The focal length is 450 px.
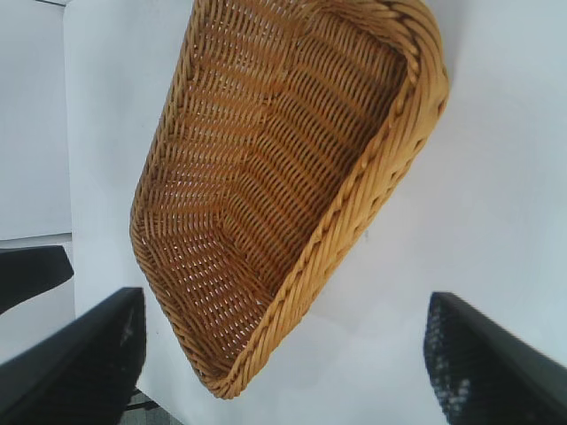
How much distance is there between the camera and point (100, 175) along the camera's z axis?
2.003ft

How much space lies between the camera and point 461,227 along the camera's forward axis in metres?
0.272

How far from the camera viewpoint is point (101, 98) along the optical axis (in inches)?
23.62

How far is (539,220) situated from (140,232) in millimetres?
292

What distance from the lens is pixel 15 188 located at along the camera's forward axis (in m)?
0.669

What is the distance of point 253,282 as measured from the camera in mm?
383

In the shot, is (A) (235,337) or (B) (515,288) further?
(A) (235,337)

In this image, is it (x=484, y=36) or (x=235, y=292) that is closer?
(x=484, y=36)

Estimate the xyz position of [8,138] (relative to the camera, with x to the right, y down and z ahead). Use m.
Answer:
(-0.396, -0.091, 0.654)

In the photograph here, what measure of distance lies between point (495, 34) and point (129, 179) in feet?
1.421

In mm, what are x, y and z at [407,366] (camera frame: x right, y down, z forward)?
(79, 107, 299)

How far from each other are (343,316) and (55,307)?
0.553 metres

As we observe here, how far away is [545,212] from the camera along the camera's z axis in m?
0.241

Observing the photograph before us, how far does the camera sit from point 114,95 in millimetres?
573

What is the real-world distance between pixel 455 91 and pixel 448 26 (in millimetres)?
41

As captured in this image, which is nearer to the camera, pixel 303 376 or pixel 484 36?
pixel 484 36

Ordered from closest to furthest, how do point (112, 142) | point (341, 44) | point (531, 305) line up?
point (531, 305) < point (341, 44) < point (112, 142)

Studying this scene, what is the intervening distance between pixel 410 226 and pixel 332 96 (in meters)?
0.109

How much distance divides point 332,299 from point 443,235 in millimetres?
102

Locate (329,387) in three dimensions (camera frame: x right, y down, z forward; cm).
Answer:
(3.2, 14.0, 34.6)

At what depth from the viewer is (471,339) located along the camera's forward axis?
3.83 inches

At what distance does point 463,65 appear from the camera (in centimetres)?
26.9

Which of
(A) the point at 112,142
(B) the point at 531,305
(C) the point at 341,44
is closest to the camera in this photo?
(B) the point at 531,305
